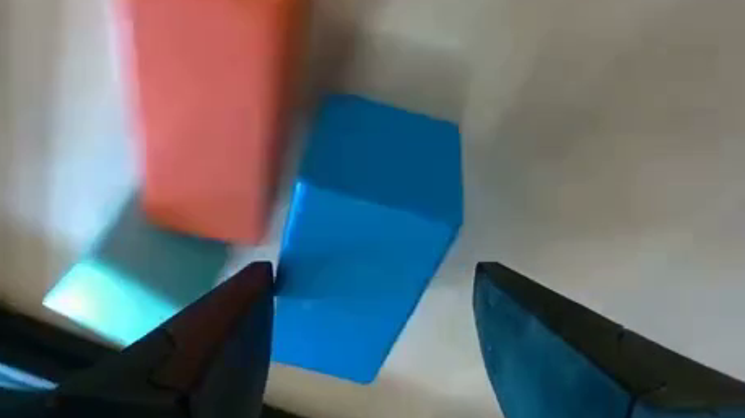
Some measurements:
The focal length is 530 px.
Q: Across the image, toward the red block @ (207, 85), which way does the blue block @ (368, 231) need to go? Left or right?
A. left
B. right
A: A
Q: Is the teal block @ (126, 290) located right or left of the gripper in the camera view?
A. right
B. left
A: B
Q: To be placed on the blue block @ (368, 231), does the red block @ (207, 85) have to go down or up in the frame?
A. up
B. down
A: B
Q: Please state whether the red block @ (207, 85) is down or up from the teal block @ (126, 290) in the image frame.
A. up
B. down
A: A
